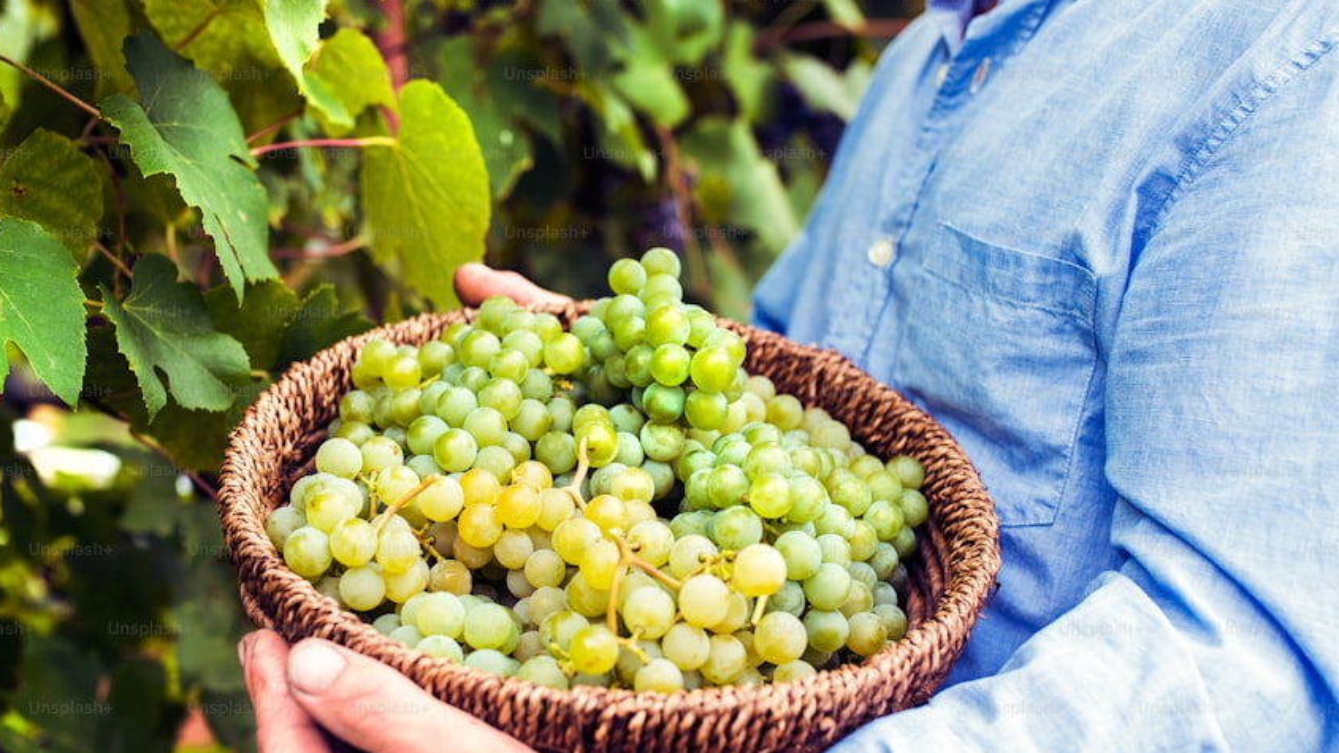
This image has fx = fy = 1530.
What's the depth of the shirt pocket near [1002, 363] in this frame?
About 779 millimetres
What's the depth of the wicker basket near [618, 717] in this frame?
About 605 millimetres
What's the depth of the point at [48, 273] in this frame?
About 699 millimetres
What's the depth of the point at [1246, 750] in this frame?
About 621 millimetres
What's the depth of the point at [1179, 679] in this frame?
About 613 millimetres
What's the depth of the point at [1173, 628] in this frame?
About 626 millimetres
